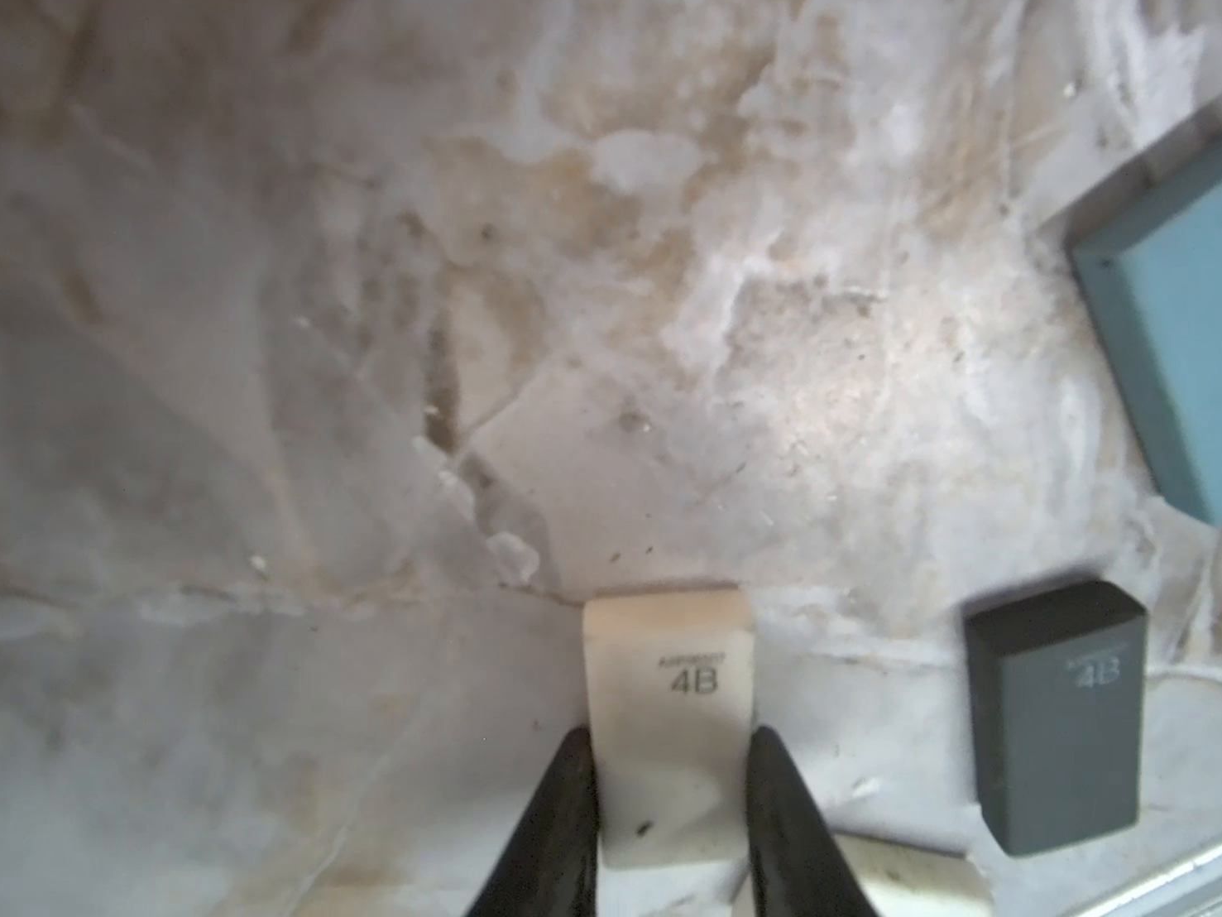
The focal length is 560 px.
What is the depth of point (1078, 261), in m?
0.07
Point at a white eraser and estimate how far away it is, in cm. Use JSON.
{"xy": [665, 642], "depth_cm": 7.7}
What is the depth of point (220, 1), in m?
0.06
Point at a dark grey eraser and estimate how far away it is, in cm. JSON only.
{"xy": [1057, 645], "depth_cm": 8.2}
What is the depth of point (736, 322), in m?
0.07
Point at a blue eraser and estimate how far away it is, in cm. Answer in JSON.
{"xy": [1211, 273], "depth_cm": 6.7}
